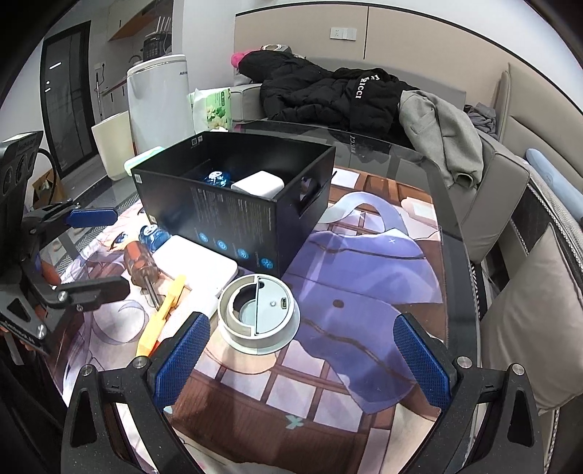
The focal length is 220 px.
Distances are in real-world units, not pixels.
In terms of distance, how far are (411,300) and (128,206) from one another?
366 millimetres

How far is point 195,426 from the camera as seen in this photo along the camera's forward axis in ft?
0.301

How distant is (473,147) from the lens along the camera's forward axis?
0.547 m

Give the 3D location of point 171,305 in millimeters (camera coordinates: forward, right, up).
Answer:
(131, -89, -36)

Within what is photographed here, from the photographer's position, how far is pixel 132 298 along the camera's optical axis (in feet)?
0.490

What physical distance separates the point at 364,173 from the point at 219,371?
1.059ft

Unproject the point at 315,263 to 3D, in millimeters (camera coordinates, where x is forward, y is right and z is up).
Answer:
(190, 12, -9)

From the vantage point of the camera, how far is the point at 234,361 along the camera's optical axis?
127 millimetres

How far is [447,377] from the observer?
0.056m

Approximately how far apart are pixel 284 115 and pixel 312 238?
785 millimetres

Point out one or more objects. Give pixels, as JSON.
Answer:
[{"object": "bench", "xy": [493, 197]}]

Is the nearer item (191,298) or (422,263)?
(191,298)

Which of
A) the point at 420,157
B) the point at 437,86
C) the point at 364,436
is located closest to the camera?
the point at 364,436

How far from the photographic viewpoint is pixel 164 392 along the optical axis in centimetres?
5.6

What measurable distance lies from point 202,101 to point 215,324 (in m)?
0.498

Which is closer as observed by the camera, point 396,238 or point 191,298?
point 191,298

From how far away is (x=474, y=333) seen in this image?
144 mm

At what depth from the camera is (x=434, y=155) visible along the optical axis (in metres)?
0.634
